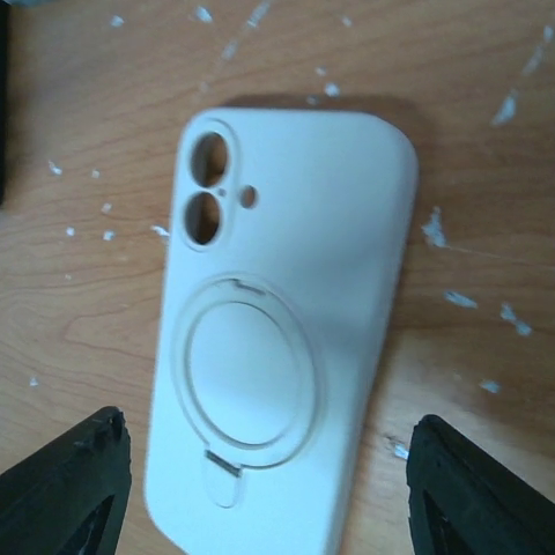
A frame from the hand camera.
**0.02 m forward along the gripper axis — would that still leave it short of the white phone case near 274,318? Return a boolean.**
true

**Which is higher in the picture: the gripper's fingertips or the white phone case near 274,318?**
the white phone case near 274,318

